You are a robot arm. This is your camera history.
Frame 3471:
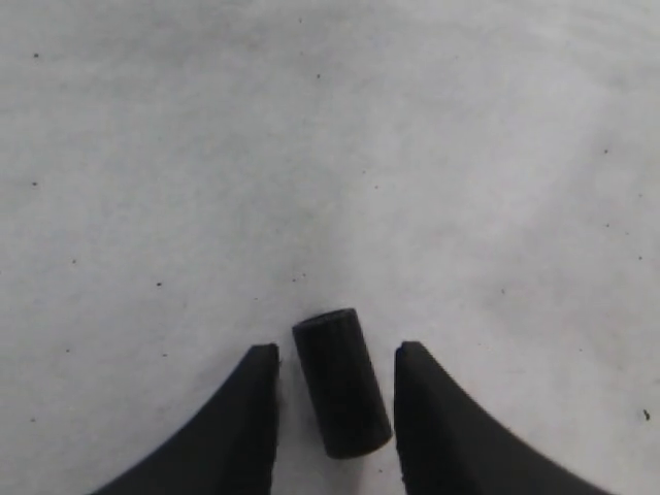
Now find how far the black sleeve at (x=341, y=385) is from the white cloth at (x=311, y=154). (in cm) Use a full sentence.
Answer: Measured point to point, the white cloth at (x=311, y=154) and the black sleeve at (x=341, y=385) are 6.2 centimetres apart.
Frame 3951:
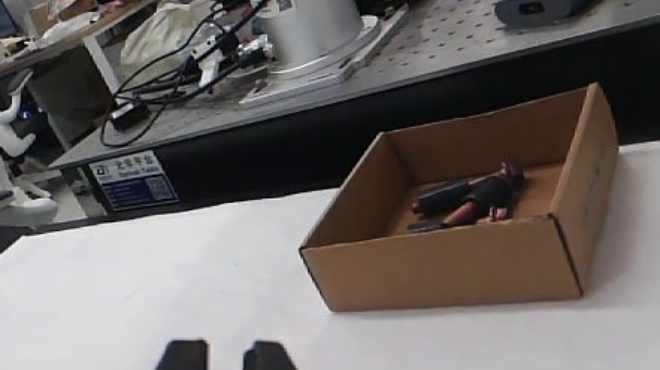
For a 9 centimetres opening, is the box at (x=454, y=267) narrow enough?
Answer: no
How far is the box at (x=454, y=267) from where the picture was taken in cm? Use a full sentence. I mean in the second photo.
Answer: The box at (x=454, y=267) sits 39.4 centimetres from the camera.
